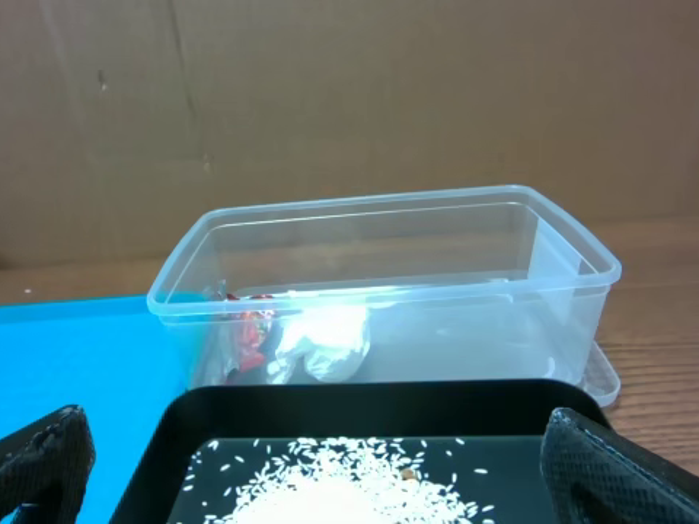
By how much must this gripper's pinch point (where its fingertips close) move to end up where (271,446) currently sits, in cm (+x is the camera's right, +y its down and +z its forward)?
(-4.7, 9.2, 22.8)

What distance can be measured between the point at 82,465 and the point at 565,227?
36.6 centimetres

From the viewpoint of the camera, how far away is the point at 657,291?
469mm

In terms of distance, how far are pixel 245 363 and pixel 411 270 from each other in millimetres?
229

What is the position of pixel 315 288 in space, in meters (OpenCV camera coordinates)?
(-0.036, 0.028, 0.491)

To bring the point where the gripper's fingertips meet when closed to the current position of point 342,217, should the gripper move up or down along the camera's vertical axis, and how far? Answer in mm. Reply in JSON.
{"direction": "up", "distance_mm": 79}

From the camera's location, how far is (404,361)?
322 mm

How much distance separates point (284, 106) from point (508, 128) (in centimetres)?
27.0

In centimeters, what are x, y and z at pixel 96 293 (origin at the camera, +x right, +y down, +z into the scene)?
(-30.7, 3.8, 55.1)

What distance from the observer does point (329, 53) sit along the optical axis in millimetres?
534

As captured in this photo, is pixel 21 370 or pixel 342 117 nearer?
pixel 21 370

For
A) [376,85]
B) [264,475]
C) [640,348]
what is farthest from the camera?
[376,85]

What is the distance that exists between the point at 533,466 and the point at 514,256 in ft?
0.749

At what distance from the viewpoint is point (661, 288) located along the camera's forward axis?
474 mm

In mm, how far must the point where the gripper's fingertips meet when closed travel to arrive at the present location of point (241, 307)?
213

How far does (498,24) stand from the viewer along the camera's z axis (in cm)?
52.8

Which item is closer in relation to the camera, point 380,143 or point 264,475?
point 264,475

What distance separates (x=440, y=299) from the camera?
29.5 centimetres

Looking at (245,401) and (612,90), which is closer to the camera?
(245,401)

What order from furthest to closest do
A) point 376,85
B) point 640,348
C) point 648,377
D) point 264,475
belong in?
point 376,85
point 640,348
point 648,377
point 264,475

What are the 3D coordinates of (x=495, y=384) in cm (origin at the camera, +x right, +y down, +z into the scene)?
(9.2, 7.8, 30.6)

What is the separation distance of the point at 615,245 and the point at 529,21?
0.887 feet

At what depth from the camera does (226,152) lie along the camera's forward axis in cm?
58.0

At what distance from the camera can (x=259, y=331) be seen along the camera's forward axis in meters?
0.308

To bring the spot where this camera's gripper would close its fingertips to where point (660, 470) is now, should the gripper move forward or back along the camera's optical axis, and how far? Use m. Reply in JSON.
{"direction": "back", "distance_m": 0.025}

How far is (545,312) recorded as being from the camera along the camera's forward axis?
0.306 m

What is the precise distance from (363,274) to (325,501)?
254 millimetres
